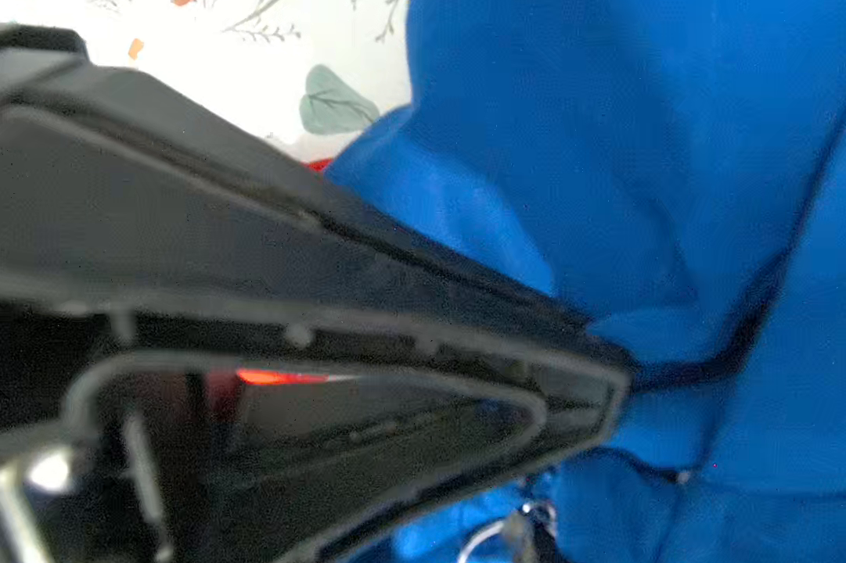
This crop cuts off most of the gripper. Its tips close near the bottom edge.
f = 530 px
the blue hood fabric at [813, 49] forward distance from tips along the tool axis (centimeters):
2.2
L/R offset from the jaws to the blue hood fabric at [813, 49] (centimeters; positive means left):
-5.6
